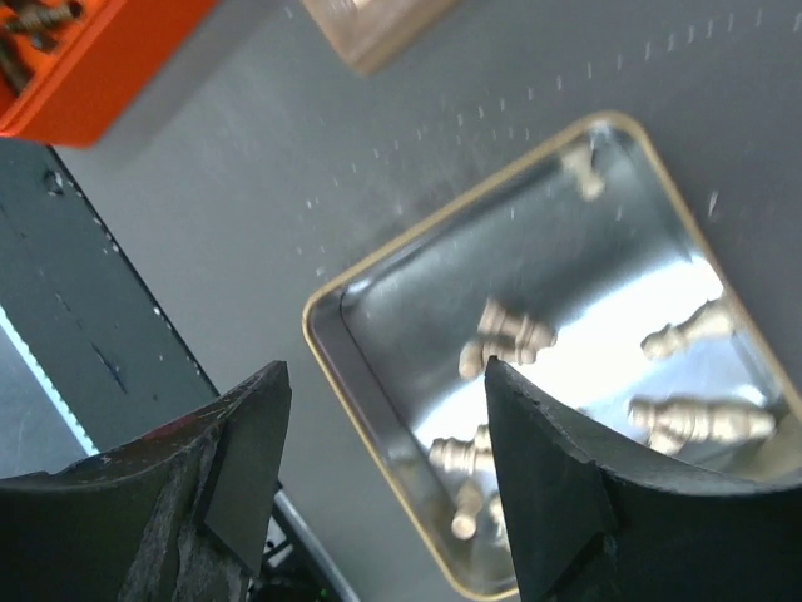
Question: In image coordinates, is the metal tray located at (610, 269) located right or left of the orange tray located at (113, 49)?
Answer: Right

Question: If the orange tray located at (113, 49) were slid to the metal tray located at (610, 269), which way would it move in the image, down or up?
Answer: Down

